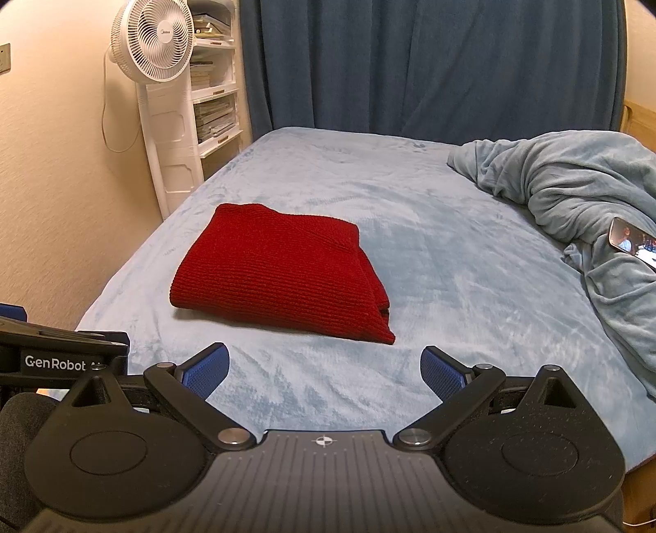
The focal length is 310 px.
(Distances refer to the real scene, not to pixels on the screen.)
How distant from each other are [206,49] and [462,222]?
3.728 ft

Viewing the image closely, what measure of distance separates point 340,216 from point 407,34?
1.060 meters

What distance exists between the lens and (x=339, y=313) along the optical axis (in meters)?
0.399

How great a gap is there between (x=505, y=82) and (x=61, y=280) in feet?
6.244

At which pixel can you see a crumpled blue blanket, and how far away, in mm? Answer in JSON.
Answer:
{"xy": [574, 193], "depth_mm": 533}

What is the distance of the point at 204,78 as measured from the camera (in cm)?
106.1

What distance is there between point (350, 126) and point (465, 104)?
21.93 inches

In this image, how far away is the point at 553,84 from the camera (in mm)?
948

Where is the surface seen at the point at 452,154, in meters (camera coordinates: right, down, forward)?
(0.472, -0.449, 1.008)

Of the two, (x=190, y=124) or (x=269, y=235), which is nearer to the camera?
(x=269, y=235)

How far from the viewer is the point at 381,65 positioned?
3.731 feet

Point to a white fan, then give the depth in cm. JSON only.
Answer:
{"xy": [156, 45], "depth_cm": 57.8}

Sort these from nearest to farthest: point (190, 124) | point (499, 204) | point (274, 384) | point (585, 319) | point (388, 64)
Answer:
point (274, 384)
point (585, 319)
point (499, 204)
point (190, 124)
point (388, 64)

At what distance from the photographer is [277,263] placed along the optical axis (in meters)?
0.423

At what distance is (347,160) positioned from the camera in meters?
1.021

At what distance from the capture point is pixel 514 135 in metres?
1.160

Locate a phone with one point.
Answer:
(632, 242)

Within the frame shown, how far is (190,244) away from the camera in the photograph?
57.0cm

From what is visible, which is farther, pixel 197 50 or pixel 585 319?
pixel 197 50

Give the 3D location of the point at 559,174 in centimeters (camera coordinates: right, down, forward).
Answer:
(57.9, -25.1, 56.5)
